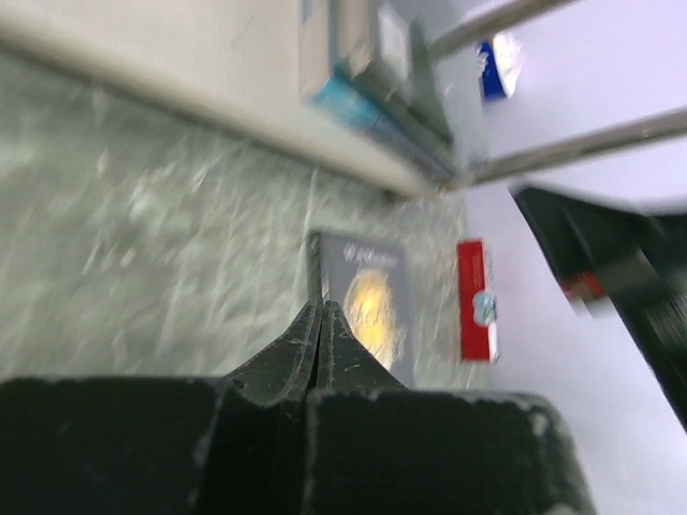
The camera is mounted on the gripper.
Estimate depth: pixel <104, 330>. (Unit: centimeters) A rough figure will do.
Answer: That's 22 centimeters.
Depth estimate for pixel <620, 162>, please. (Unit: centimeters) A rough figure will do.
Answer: Around 63 centimeters.
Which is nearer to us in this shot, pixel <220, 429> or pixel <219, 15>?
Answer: Pixel <220, 429> sits closer.
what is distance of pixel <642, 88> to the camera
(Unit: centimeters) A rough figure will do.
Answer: It's about 61 centimeters away.
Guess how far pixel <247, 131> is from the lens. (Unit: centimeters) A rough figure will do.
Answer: The camera is 26 centimeters from pixel <247, 131>.
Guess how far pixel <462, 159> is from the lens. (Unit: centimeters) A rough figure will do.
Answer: About 40 centimeters from the camera.
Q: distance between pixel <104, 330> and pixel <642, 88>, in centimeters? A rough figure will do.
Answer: I'd say 75 centimeters.
